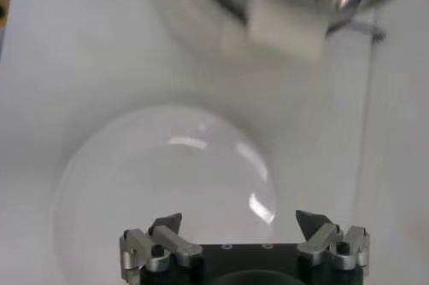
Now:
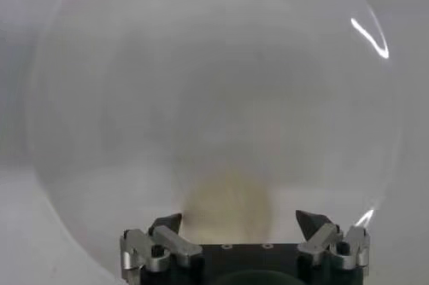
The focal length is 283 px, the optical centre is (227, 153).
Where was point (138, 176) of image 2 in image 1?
[108, 240]
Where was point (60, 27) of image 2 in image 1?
[81, 151]
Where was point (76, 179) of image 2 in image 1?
[70, 239]
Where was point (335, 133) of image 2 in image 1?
[234, 226]
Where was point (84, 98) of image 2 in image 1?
[85, 191]
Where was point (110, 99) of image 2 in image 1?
[101, 193]
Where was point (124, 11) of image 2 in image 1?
[119, 146]
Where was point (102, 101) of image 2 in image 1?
[96, 194]
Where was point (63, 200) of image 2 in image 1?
[59, 251]
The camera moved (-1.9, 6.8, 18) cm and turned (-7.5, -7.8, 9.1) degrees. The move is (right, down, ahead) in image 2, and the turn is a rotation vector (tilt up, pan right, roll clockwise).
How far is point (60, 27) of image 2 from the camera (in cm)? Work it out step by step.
In image 1: (81, 151)
Lens distortion: small
With the camera's turn undone = (81, 151) rotated by (7.5, 7.8, -9.1) degrees = (125, 134)
Disparity in y = 134 - 27 = 107 px
Pixels from centre = 134 - 153 = -19 px
Depth = (focal length × move down - pixels from centre × move ahead) / disparity = (283 × 6.8 - (-19) × 18) / 107 = (1924.4 - (-342)) / 107 = 2266.4 / 107 = 21.2 cm
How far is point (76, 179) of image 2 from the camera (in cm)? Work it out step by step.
In image 1: (70, 239)
Lens distortion: small
With the camera's turn undone = (70, 239) rotated by (7.5, 7.8, -9.1) degrees = (132, 215)
Disparity in x = 132 - 76 = 56 px
Pixels from centre = 132 - 227 = -95 px
Depth = (focal length × move right - pixels from centre × move ahead) / disparity = (283 × (-1.9) - (-95) × 18) / 56 = (-537.7 - (-1710)) / 56 = 1172.3 / 56 = 20.9 cm
